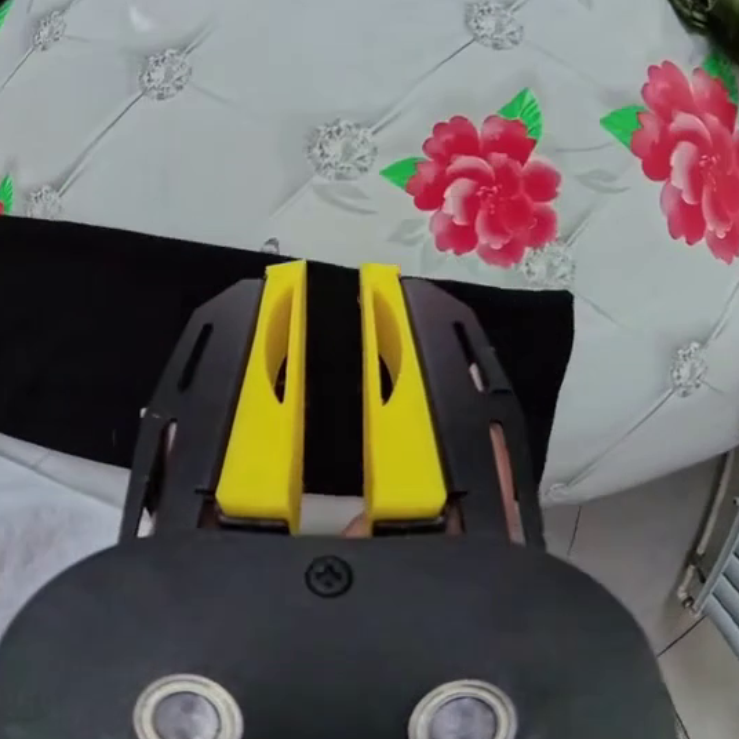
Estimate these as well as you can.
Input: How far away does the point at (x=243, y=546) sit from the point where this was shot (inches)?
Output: 2.1
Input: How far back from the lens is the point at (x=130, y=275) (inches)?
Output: 8.1
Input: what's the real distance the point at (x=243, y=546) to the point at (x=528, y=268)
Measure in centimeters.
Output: 21.1
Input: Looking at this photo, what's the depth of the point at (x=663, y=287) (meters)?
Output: 0.216
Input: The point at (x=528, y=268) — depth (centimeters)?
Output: 21.3
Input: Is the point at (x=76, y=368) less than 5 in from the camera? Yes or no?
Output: No
